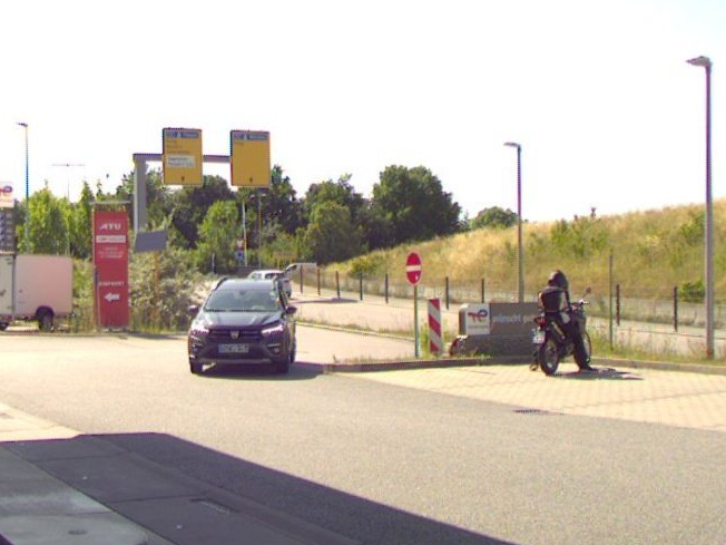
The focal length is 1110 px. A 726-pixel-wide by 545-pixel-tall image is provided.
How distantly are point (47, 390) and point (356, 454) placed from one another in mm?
7119

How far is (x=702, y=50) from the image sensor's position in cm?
2014

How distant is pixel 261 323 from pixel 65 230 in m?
31.0

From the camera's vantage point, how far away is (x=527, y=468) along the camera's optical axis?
31.3 feet

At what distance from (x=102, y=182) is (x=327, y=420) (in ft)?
99.9

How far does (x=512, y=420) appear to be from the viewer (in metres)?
13.1

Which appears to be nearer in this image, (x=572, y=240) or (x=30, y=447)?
(x=30, y=447)

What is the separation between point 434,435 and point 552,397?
4628mm

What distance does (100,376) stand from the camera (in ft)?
59.8

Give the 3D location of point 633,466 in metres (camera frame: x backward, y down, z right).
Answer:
(-9.79, 1.55, 2.18)

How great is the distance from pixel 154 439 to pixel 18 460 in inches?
64.6

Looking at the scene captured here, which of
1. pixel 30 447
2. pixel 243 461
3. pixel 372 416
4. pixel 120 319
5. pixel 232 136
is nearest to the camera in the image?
pixel 243 461

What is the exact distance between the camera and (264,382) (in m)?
17.2

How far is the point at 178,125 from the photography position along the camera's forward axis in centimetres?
5844

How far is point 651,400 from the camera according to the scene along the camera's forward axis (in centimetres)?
1522

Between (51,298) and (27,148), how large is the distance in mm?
12283

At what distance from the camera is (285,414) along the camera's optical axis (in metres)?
13.3

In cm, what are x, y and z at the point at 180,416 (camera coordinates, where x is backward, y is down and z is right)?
(-1286, 163, -215)

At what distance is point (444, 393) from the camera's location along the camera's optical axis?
1636 cm

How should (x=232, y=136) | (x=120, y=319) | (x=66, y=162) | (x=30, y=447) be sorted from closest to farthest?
1. (x=30, y=447)
2. (x=120, y=319)
3. (x=232, y=136)
4. (x=66, y=162)

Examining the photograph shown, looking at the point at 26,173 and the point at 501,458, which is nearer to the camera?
the point at 501,458

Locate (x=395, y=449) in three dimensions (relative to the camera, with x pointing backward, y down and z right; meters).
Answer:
(-10.43, 1.58, 0.26)

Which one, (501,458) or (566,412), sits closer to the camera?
(501,458)
